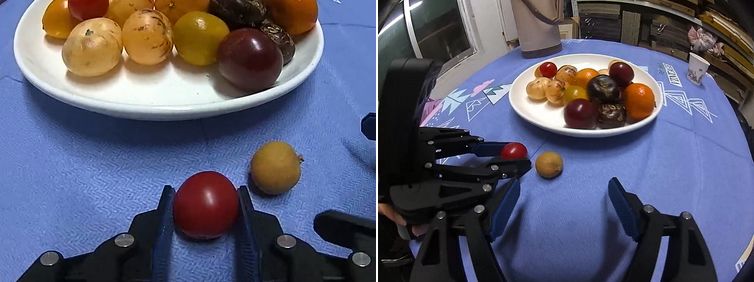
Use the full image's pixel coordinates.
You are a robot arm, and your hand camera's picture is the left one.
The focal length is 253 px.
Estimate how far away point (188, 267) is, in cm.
10.9
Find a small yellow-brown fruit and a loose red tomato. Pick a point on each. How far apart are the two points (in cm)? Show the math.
Small yellow-brown fruit: pixel (276, 167), depth ≈ 12.1 cm
Loose red tomato: pixel (206, 205), depth ≈ 10.2 cm
Difference in the image plane ≈ 3.7 cm
Depth difference = 12.1 − 10.2 = 1.9 cm
Straight-line distance = √(difference in the image plane² + depth difference²) = √(3.7² + 1.9²) = 4.2 cm
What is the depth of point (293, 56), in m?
0.175
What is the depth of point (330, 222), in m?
0.088
